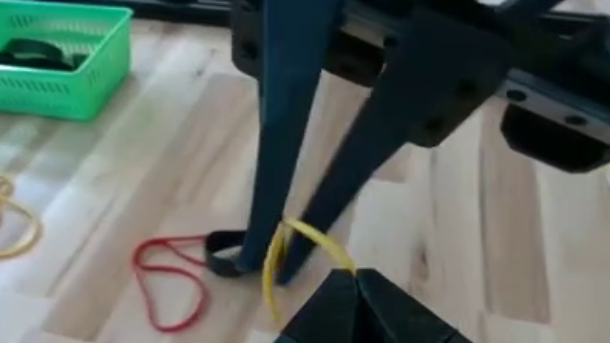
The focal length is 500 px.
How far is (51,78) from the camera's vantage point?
409 mm

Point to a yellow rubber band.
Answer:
(271,266)

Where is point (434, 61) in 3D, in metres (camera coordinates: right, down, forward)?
(0.033, -0.028, 0.128)

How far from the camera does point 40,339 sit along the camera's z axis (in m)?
0.293

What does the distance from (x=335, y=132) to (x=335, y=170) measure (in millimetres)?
304

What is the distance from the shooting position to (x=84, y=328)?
0.298 metres

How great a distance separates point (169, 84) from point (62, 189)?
5.97 inches

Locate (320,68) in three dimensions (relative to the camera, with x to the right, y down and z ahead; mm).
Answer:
(4, -26, 130)

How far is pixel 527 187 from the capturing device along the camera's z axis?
376 mm

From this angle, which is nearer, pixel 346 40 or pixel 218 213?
pixel 346 40

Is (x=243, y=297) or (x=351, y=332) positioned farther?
(x=243, y=297)

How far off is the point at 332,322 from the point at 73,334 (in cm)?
27.2

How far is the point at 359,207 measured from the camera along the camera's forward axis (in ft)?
1.198

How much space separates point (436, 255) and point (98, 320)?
22.0cm

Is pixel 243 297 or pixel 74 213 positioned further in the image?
pixel 74 213

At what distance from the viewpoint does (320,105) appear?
0.458 metres

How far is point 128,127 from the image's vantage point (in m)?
0.440

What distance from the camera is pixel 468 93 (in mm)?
137
